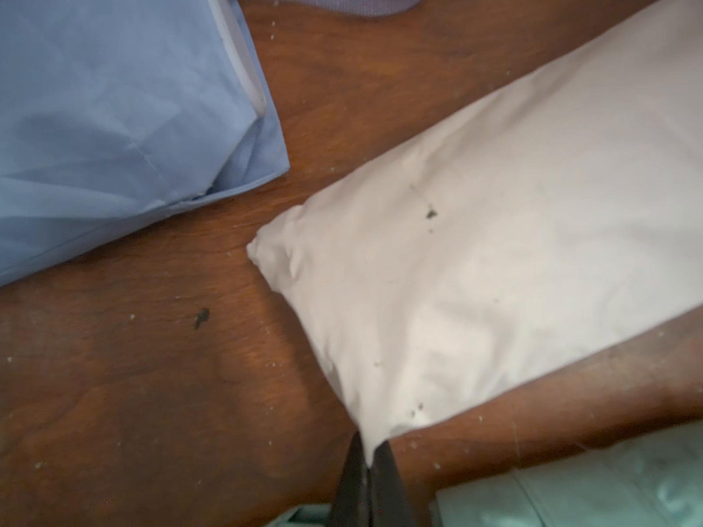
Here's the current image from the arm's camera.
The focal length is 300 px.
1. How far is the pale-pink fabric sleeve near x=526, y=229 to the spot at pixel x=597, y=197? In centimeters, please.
1.9 cm
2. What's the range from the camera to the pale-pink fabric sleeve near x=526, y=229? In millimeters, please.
75 mm
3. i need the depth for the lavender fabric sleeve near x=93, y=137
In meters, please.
0.093 m
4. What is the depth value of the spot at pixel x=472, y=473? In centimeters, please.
10.0 cm
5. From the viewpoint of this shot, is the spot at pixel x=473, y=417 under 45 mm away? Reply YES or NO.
NO
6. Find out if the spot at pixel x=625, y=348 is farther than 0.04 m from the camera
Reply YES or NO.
YES
